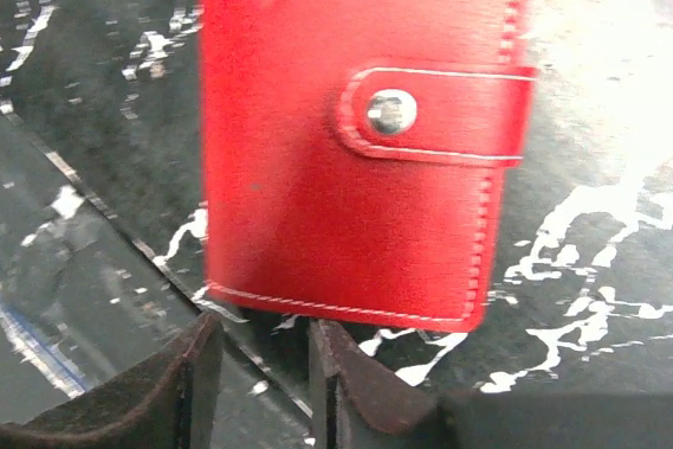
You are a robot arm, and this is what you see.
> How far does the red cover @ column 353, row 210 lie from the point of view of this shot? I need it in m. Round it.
It's roughly 0.12 metres from the lens.
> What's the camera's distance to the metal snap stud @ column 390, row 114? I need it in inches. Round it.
4 inches.
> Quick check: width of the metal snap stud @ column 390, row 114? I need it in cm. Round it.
Roughly 1 centimetre.
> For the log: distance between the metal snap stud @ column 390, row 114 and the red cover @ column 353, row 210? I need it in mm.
Somewhere around 24 millimetres.
